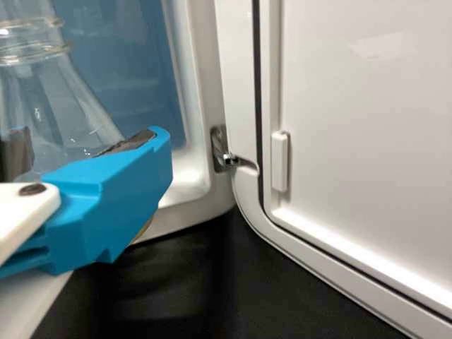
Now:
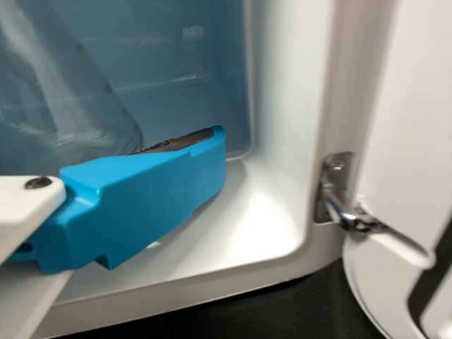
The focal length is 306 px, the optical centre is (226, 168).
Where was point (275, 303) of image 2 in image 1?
[198, 229]
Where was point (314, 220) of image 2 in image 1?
[215, 171]
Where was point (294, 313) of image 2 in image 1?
[209, 233]
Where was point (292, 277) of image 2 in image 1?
[209, 213]
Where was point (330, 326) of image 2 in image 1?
[229, 237]
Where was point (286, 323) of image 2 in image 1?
[203, 238]
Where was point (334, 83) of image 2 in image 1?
[209, 86]
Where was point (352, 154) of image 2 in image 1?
[225, 124]
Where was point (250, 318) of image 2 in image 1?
[181, 238]
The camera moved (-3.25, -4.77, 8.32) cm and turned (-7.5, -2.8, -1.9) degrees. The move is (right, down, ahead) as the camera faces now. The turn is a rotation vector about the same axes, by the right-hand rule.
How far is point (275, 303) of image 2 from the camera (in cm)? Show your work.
Match in image 1: (198, 229)
Lens distortion: small
Corrected for the turn = (198, 229) rotated by (7.5, 2.8, 1.9) degrees = (212, 187)
Parallax in y = 187 - 303 = -116 px
Pixels from centre = 187 - 168 = 19 px
Depth = (focal length * move down - pixels from centre * move ahead) / parallax = (306 * (-4.77) - 19 * 8.32) / (-116) = (-1459.62 - 158.08) / (-116) = -1617.7 / (-116) = 13.9 cm
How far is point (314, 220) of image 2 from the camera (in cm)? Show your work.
Match in image 1: (215, 171)
Lens distortion: small
Corrected for the turn = (215, 171) rotated by (7.5, 2.8, 1.9) degrees = (231, 131)
Parallax in y = 131 - 220 = -89 px
Pixels from centre = 131 - 168 = -37 px
Depth = (focal length * move down - pixels from centre * move ahead) / parallax = (306 * (-4.77) - (-37) * 8.32) / (-89) = (-1459.62 - (-307.84)) / (-89) = -1151.78 / (-89) = 12.9 cm
